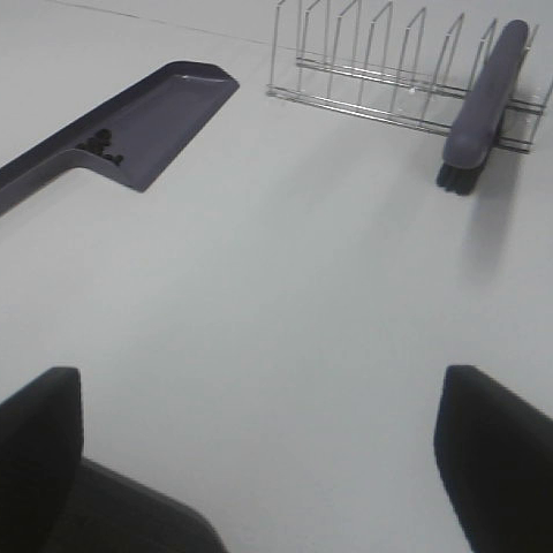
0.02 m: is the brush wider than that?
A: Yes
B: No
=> A
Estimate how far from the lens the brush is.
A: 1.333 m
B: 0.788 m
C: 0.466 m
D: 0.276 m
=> C
